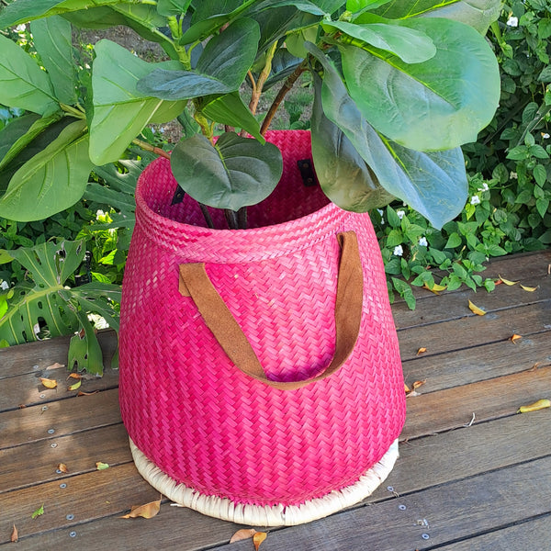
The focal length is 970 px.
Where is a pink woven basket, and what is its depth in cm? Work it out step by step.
Position in the image: (283, 334)
Endpoints: (269, 133), (283, 522)
Size in pixels = sqrt((283 - 269)^2 + (522 - 133)^2) = 389 px
Physical size: about 50.6 cm
Depth = focal length * physical size / size in pixels = 970 * 50.6 / 389 = 126.2 cm
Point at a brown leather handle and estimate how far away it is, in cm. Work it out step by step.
Position in the image: (238, 338)
Endpoints: (205, 321), (361, 307)
Size in pixels = sqrt((361 - 205)^2 + (321 - 307)^2) = 157 px
Physical size: about 19.5 cm
Depth = focal length * physical size / size in pixels = 970 * 19.5 / 157 = 120.5 cm
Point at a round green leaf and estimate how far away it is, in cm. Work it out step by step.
Position in the image: (427, 87)
Endpoints: (350, 95), (499, 82)
Size in pixels = sqrt((499 - 350)^2 + (95 - 82)^2) = 150 px
Physical size: about 15.4 cm
Depth = focal length * physical size / size in pixels = 970 * 15.4 / 150 = 99.6 cm
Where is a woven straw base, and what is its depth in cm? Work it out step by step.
Position in the image: (266, 511)
Endpoints: (140, 473), (371, 493)
Size in pixels = sqrt((371 - 140)^2 + (493 - 473)^2) = 232 px
Physical size: about 32.5 cm
Depth = focal length * physical size / size in pixels = 970 * 32.5 / 232 = 135.9 cm
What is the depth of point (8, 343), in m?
1.724
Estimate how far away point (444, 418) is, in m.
1.519
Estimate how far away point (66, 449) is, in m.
1.482
